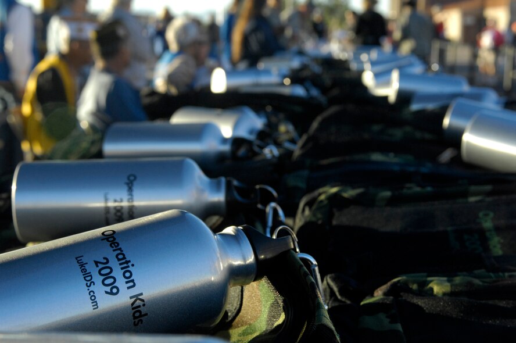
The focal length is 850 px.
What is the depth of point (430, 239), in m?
0.649
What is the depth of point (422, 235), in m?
0.654
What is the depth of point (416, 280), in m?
0.603
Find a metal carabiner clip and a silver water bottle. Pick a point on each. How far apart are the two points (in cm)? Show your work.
Metal carabiner clip: pixel (306, 258), depth ≈ 56.4 cm
Silver water bottle: pixel (111, 195), depth ≈ 61.2 cm
Offset in the image plane ≈ 14.3 cm
Depth offset = 61.2 - 56.4 = 4.8 cm
Total distance = √(offset in the image plane² + depth offset²) = √(14.3² + 4.8²) = 15.1 cm
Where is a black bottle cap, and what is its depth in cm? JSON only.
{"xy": [266, 247], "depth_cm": 53.6}
